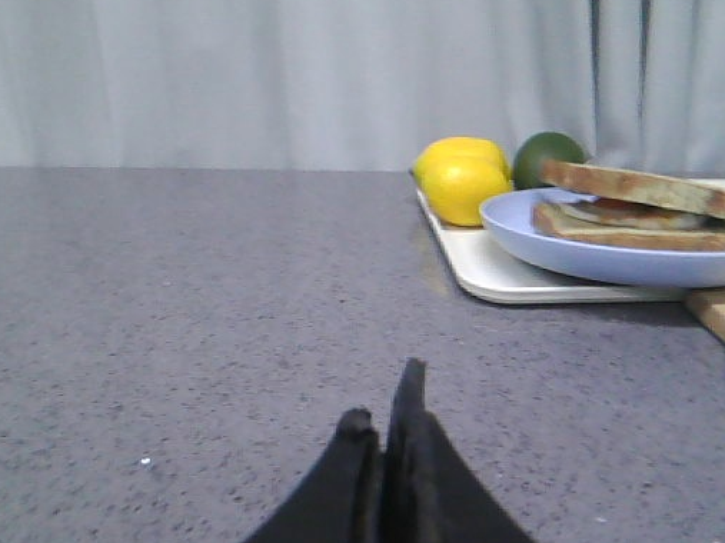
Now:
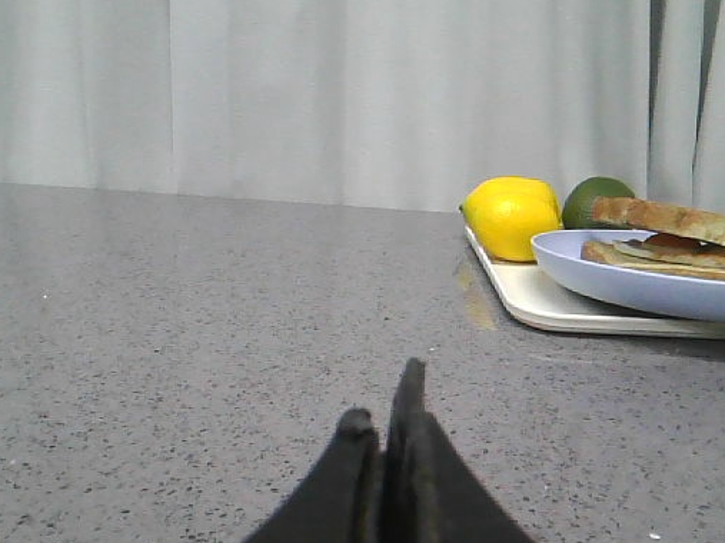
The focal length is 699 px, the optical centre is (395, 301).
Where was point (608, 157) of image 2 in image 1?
[555, 104]
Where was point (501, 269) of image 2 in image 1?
[453, 236]
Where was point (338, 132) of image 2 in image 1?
[282, 94]
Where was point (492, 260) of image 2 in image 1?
[444, 227]
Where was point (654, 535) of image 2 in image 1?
[600, 518]
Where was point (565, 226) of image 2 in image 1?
[515, 185]
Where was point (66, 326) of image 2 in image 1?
[17, 332]
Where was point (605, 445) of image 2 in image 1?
[555, 426]
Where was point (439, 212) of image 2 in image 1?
[390, 171]
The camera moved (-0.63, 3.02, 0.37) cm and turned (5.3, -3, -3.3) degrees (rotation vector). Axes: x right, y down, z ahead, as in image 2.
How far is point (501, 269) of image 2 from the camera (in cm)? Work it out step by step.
In image 1: (453, 236)
Lens distortion: small
Without the rotation = (453, 236) rotated by (-5.3, 3, 3.3) degrees = (492, 305)
Shift in y = 305 - 269 = 36 px
Pixels from centre = 305 - 301 = 4 px
Depth = (focal length × move down - pixels from centre × move ahead) / shift = (699 × 3.02 - 4 × 0.37) / 36 = (2110.98 - 1.48) / 36 = 2109.5 / 36 = 58.6 cm
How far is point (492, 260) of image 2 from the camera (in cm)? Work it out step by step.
In image 1: (444, 227)
Lens distortion: small
Without the rotation = (444, 227) rotated by (-5.3, 3, 3.3) degrees = (483, 296)
Shift in y = 296 - 260 = 36 px
Pixels from centre = 296 - 301 = -5 px
Depth = (focal length × move down - pixels from centre × move ahead) / shift = (699 × 3.02 - (-5) × 0.37) / 36 = (2110.98 - (-1.85)) / 36 = 2112.83 / 36 = 58.7 cm
